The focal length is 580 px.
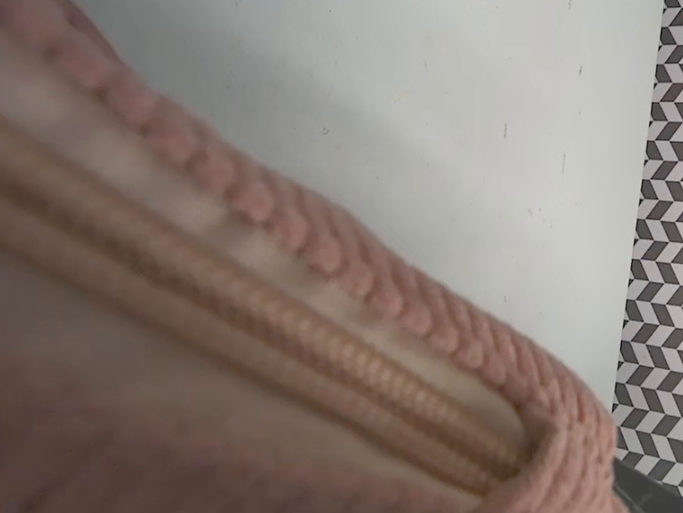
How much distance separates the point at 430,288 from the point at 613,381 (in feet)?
2.276

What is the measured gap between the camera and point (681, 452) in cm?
67.6

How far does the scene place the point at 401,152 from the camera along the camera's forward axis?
1.046ft

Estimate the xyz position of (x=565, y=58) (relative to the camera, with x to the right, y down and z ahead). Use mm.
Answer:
(197, -165, 470)

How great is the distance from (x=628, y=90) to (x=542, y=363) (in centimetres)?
63.2

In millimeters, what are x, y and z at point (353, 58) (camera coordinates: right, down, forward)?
(8, -88, 282)

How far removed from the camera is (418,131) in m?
0.328

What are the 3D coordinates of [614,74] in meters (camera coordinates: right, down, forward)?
(0.299, -0.188, 0.572)

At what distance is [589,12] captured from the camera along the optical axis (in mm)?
494

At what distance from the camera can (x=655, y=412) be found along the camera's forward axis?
69.9 cm

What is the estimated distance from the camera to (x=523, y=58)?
16.24 inches

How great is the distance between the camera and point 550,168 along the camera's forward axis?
18.47 inches

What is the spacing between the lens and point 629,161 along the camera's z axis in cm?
63.9

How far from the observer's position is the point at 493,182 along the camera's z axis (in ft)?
1.310
